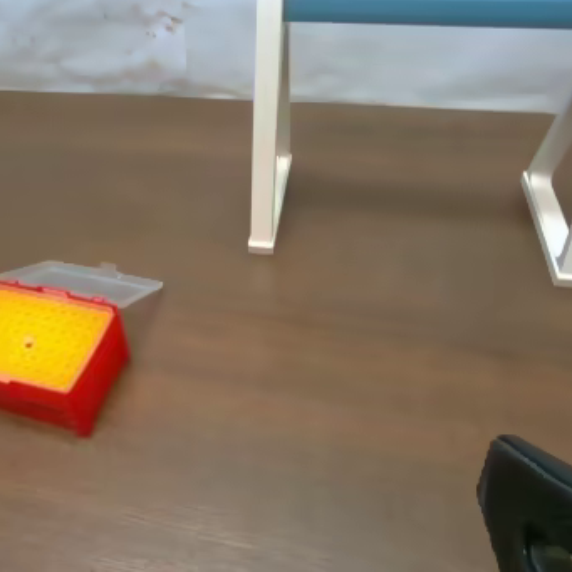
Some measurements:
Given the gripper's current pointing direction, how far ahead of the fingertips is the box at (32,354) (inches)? 9.7
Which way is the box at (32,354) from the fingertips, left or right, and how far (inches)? left 5.6
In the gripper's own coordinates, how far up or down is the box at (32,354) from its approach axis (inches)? down 6.6
